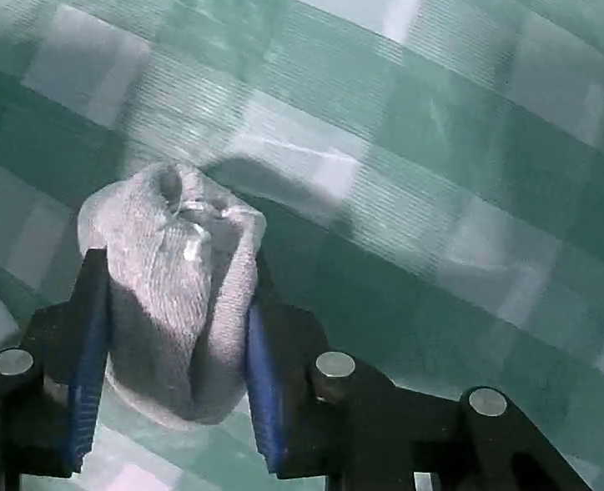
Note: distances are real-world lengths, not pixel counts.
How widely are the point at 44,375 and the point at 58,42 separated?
0.366 feet

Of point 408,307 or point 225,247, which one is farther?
point 408,307

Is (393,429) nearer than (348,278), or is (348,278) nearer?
(393,429)

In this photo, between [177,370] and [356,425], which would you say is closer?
[356,425]

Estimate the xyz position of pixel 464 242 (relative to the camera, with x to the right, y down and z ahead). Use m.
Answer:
(0.048, 0.001, 0.146)

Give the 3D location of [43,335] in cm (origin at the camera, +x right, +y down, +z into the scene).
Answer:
(-4.4, 1.8, 8.3)

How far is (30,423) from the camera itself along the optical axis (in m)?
0.068

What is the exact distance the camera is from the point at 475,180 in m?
0.144

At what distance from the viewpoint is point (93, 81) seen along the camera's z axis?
140 mm

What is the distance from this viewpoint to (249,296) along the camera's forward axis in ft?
0.334

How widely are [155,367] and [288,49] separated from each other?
93 millimetres

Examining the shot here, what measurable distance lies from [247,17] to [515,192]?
0.312 ft

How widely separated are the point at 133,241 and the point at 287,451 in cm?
5.4

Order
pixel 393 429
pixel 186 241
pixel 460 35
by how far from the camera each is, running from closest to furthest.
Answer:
pixel 393 429, pixel 186 241, pixel 460 35

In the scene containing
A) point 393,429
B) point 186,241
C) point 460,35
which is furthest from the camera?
point 460,35

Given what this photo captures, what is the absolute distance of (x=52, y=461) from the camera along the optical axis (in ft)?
0.215

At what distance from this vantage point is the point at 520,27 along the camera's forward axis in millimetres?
138

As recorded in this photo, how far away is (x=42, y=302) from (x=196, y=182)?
7.5cm

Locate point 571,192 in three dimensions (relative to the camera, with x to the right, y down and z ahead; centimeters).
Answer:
(8.5, -1.1, 14.5)

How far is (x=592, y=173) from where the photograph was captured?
0.144 meters

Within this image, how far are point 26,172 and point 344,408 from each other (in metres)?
0.123

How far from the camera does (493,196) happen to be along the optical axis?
0.475ft

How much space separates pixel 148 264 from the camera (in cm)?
9.9
